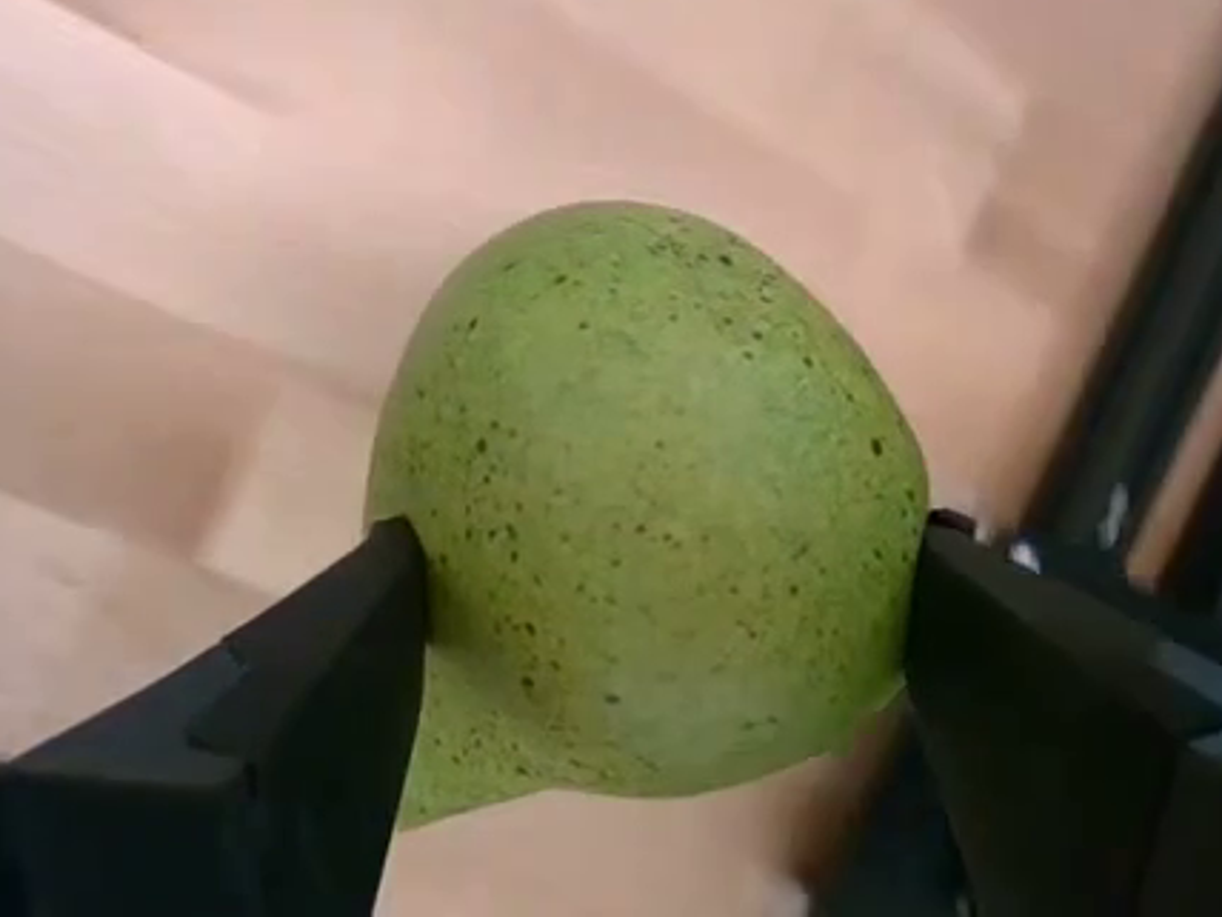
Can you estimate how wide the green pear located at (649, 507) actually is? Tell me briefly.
It's about 56 mm across.
